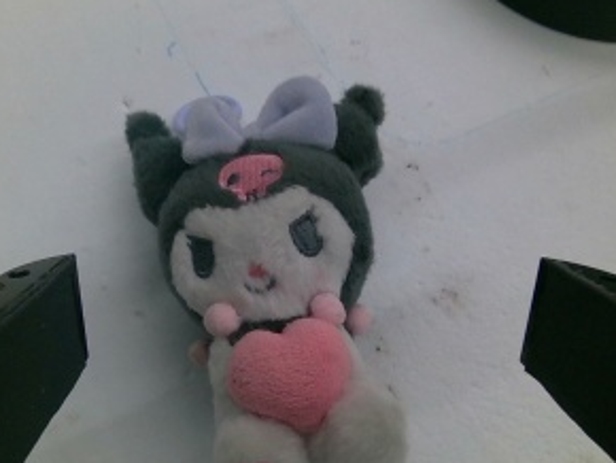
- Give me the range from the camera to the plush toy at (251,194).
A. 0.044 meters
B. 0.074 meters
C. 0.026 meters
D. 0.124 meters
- D
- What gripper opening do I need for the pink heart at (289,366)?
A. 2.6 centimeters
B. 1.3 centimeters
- A
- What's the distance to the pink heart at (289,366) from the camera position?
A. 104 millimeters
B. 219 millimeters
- A
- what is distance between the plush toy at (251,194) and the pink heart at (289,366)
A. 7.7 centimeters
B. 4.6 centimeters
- B
